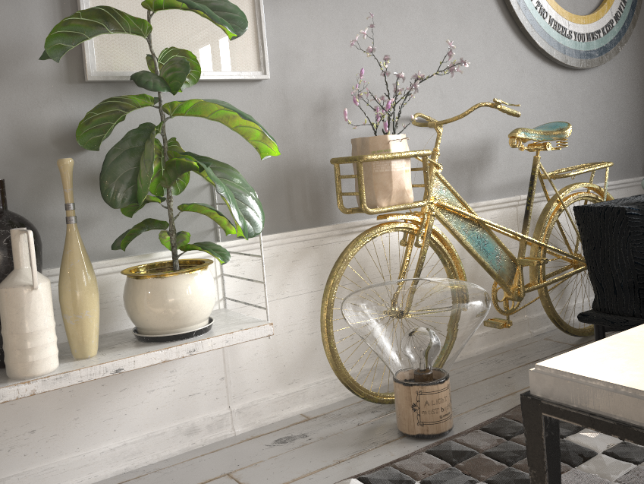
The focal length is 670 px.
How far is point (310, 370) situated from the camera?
90.2 inches

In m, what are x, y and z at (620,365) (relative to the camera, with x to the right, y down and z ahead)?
(0.40, 0.16, 0.92)

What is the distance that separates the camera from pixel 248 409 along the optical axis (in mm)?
2151

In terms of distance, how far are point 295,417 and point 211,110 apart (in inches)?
41.1

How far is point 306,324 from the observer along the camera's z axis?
227 centimetres

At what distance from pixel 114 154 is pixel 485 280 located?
1.66m

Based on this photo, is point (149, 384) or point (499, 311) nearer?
point (149, 384)

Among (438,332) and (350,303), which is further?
(350,303)

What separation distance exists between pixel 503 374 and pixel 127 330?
1333mm

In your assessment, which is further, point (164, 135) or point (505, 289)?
point (505, 289)

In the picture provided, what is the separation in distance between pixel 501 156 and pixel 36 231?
73.5 inches

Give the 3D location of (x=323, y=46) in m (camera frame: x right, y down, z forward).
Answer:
(0.01, -0.67, 2.26)

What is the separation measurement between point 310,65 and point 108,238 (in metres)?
0.89

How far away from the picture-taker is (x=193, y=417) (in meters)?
2.06

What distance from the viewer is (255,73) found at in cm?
209

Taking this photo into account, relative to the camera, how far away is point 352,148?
85.7 inches

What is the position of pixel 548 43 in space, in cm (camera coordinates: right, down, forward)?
(98, -86, 287)

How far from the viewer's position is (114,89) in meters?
1.87

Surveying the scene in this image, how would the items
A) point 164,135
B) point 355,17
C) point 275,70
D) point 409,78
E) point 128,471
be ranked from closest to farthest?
1. point 164,135
2. point 128,471
3. point 275,70
4. point 355,17
5. point 409,78

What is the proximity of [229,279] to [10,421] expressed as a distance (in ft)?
2.32

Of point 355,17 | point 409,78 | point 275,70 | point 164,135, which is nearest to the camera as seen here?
point 164,135

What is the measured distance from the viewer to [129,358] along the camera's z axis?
163 centimetres

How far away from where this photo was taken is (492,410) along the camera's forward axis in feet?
7.02
